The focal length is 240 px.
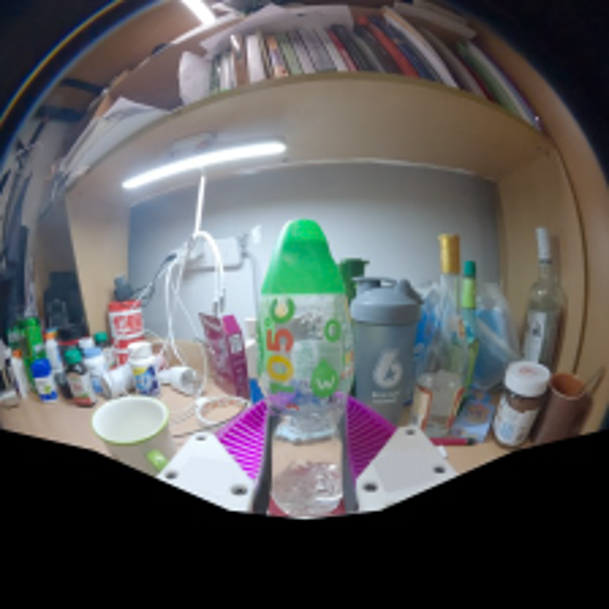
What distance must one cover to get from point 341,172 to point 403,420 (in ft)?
1.817

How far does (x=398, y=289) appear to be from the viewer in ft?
0.890

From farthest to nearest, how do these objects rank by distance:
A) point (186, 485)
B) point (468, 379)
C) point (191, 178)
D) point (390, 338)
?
point (191, 178)
point (468, 379)
point (390, 338)
point (186, 485)

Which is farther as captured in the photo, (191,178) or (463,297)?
(191,178)

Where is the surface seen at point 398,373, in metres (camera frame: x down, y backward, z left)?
(0.087, -0.270, -0.116)

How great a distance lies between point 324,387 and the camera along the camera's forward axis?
10.4 cm

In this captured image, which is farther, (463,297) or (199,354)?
(199,354)

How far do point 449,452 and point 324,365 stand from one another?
27.1 centimetres

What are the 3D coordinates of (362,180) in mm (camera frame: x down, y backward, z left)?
(-303, -522, -144)

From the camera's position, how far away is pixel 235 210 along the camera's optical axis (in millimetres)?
585

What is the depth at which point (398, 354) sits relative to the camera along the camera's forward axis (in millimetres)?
266

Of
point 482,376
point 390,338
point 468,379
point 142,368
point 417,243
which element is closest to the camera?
point 390,338

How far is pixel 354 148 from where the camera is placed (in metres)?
0.347

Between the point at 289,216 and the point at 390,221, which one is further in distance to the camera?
the point at 289,216

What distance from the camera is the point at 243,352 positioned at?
40.1 cm

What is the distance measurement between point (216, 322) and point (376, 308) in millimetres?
264

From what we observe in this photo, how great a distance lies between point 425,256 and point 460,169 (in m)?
0.237

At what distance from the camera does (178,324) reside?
0.630 m

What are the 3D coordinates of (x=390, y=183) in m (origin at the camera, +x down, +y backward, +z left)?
(-0.297, -0.510, -0.212)

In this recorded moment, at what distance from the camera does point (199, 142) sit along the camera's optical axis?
0.875 feet

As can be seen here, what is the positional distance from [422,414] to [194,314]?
24.03 inches

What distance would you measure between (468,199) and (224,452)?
0.698 metres

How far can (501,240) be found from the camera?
1.404 feet
